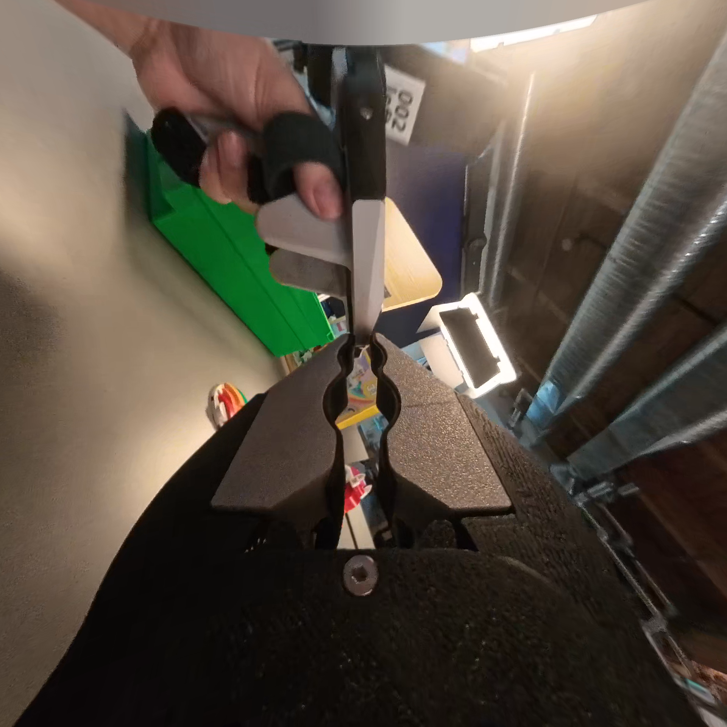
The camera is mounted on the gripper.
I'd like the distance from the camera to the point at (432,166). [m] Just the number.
1.57
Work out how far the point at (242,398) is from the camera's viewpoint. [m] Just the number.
0.27
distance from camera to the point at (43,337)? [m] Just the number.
0.13
